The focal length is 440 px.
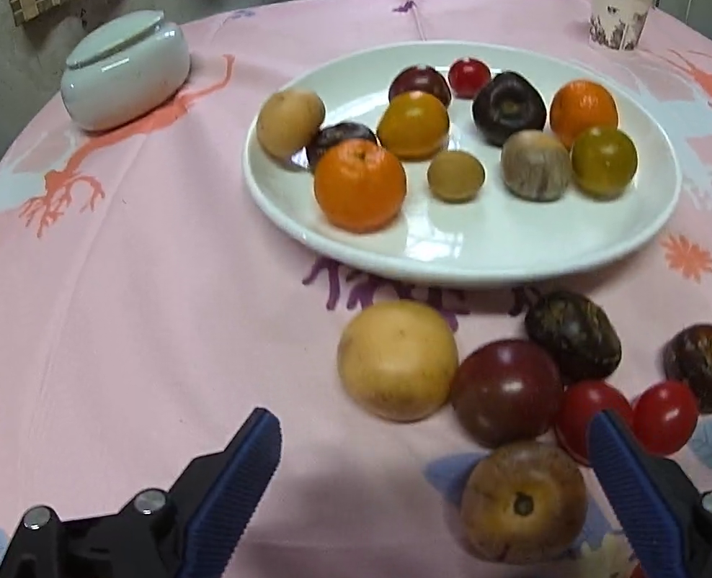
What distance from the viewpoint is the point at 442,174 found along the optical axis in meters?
0.215

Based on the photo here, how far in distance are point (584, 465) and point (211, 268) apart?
0.644 feet

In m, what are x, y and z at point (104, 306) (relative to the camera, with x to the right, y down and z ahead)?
(-0.141, 0.009, 0.218)

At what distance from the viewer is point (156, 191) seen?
0.274 m

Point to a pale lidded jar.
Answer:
(125, 70)

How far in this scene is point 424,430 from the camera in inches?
6.36

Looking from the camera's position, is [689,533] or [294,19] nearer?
[689,533]

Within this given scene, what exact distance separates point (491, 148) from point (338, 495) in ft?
0.708

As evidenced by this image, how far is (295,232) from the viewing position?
0.185 metres

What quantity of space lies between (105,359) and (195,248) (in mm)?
79

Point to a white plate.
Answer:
[641, 237]

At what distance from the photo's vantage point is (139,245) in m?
0.244

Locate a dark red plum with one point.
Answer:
[506,391]

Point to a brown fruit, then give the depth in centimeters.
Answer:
(522, 500), 11.3 centimeters

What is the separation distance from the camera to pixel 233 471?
89 millimetres

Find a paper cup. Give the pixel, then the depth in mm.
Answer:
(621,11), 315 mm

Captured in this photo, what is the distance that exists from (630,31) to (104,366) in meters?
0.516

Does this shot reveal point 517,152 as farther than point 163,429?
Yes

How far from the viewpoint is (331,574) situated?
0.432 ft

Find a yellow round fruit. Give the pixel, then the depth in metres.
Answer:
[397, 358], 0.150 metres

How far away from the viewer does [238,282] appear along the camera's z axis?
218 millimetres

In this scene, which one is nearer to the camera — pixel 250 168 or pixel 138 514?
pixel 138 514

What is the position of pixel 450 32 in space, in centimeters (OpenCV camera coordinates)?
(8.5, -26.1, 38.7)
